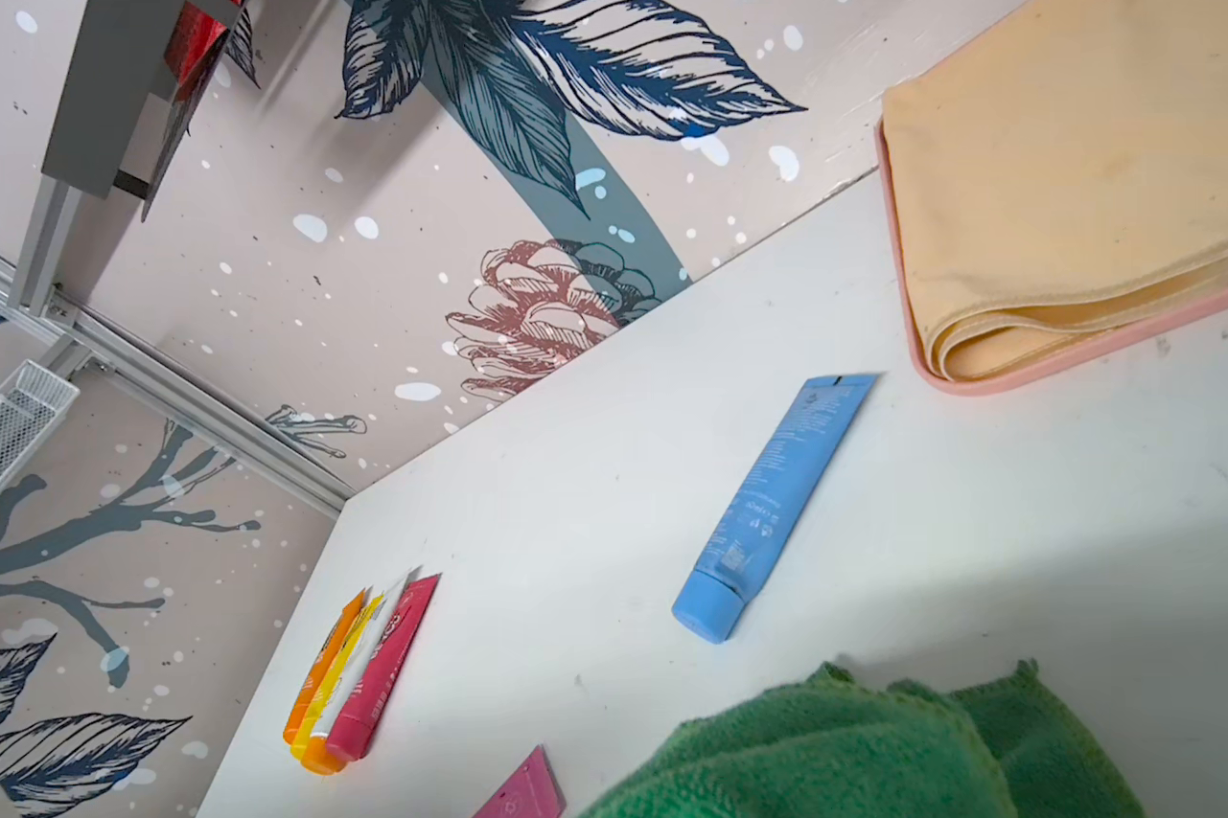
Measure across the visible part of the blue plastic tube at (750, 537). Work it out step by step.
True size ≈ 15.0 cm
Opposite edges: (693, 633), (848, 374)
Size in pixels = √((848 - 693)² + (633 - 374)²) = 302 px
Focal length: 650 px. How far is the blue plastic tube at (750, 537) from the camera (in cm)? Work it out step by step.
Distance from the camera = focal length × true size / size in pixels = 650 × 15.0 / 302 = 32.3 cm
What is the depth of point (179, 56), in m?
0.363
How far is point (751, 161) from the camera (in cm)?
49.4
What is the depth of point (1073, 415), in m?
0.249
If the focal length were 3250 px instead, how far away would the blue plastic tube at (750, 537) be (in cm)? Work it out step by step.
Distance from the camera = focal length × true size / size in pixels = 3250 × 15.0 / 302 = 161.4 cm
